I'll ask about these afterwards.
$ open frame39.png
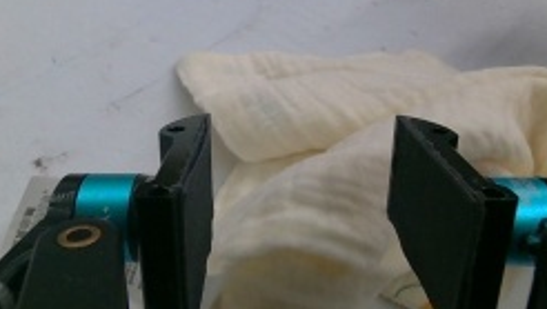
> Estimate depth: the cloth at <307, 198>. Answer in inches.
4.4 inches
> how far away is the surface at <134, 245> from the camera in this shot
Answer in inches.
3.0 inches
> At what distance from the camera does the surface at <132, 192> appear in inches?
3.1 inches
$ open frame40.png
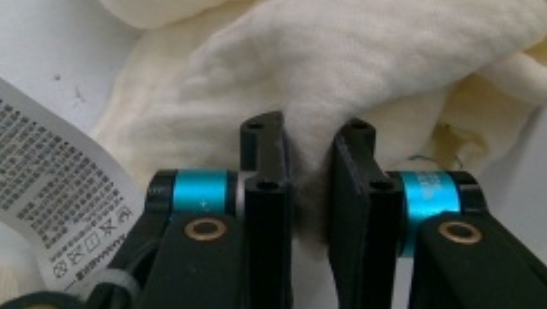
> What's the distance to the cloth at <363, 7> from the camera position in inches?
4.3 inches
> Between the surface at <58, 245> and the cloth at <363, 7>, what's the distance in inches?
3.3 inches
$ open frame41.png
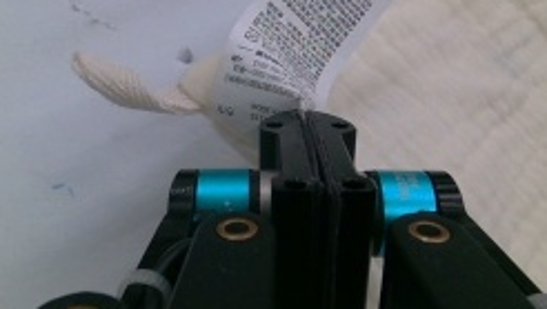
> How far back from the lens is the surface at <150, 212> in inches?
5.3 inches
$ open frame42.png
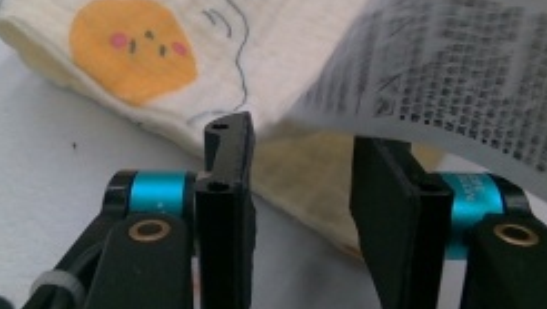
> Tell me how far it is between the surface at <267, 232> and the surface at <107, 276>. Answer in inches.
2.9 inches
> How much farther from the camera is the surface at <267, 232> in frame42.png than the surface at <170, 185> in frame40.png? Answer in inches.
1.8 inches
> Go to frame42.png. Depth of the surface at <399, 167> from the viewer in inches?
3.2 inches
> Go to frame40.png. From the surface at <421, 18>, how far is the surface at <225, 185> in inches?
2.3 inches
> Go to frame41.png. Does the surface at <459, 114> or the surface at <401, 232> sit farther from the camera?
the surface at <459, 114>
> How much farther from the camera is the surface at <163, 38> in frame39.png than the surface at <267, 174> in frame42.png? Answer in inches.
4.9 inches
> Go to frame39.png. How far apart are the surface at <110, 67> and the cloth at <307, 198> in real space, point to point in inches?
5.9 inches
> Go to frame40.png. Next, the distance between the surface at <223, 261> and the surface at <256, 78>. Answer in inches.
2.2 inches
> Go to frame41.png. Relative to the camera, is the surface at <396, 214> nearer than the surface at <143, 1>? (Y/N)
Y
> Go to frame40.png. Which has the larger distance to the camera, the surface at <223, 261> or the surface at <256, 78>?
the surface at <256, 78>
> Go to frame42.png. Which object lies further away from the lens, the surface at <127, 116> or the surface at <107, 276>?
the surface at <127, 116>
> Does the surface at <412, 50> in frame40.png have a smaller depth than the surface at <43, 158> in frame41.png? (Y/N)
Y
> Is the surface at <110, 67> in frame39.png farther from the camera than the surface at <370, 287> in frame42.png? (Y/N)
Y
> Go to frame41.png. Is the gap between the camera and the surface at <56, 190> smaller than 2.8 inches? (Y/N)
N
